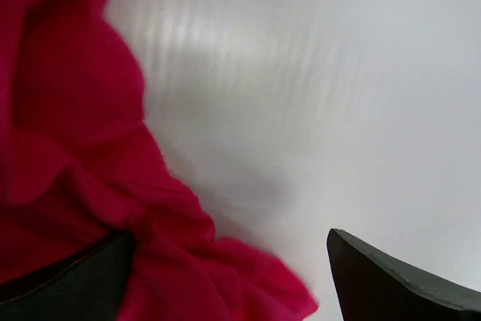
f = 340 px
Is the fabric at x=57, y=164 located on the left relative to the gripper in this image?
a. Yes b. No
a.
